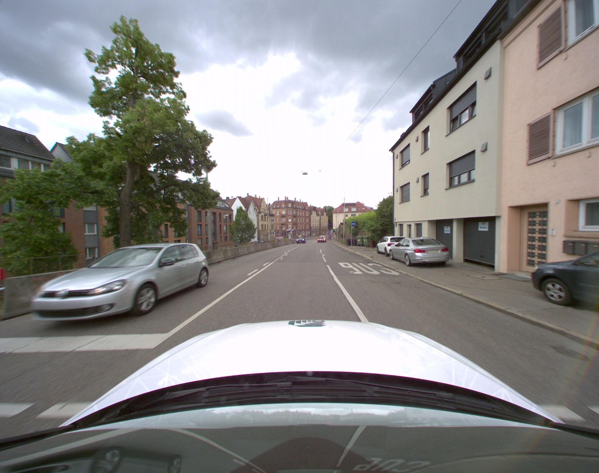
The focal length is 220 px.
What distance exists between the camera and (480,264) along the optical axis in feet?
34.1

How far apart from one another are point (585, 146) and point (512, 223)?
3.06 m

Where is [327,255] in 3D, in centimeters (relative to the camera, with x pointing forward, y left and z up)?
(1763, -186, -159)

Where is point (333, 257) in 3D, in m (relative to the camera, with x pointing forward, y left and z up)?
(16.41, -2.17, -1.59)

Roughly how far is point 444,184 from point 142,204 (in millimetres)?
18860

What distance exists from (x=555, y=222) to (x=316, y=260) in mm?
10267

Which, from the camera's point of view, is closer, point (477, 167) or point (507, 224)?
point (507, 224)

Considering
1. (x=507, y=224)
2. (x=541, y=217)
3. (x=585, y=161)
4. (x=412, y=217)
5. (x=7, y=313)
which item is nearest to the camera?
(x=7, y=313)

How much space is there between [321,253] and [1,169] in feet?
92.9

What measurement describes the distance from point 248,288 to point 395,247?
32.5ft

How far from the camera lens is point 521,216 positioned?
816 cm

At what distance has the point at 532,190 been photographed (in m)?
7.43

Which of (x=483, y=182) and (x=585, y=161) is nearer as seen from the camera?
(x=585, y=161)

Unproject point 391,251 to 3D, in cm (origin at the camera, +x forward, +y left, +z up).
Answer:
(1434, -562, -105)

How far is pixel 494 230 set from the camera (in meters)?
9.36

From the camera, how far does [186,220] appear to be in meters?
16.2

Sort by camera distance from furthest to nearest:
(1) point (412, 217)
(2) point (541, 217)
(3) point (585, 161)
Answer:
(1) point (412, 217) → (2) point (541, 217) → (3) point (585, 161)

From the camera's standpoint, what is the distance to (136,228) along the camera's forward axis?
1538 cm

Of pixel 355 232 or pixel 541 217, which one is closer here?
pixel 541 217

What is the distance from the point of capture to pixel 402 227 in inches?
771

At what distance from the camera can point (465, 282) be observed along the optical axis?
7107 mm

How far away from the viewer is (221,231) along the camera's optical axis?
176ft

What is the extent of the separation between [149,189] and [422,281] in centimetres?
1469
